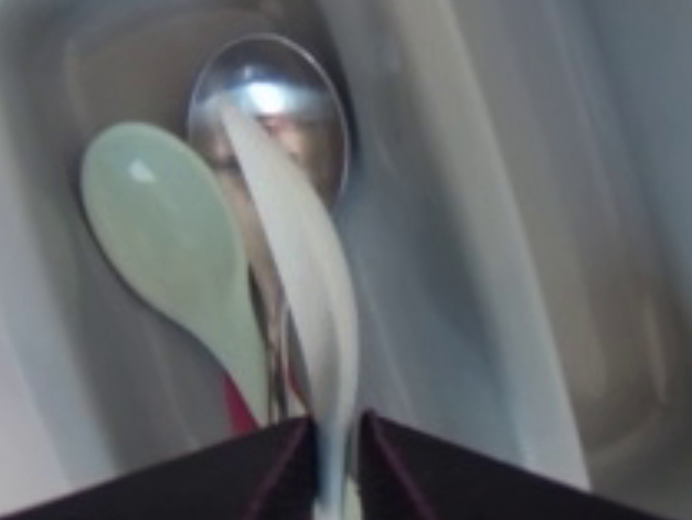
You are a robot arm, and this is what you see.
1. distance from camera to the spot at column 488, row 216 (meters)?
About 0.106 meters
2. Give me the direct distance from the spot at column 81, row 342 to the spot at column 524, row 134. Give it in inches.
About 3.4 inches
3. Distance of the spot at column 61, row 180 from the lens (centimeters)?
About 11.9 centimeters
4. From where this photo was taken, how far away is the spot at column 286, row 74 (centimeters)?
About 12.0 centimeters
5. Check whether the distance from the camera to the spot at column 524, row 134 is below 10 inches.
Yes
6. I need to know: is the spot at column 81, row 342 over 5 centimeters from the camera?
Yes
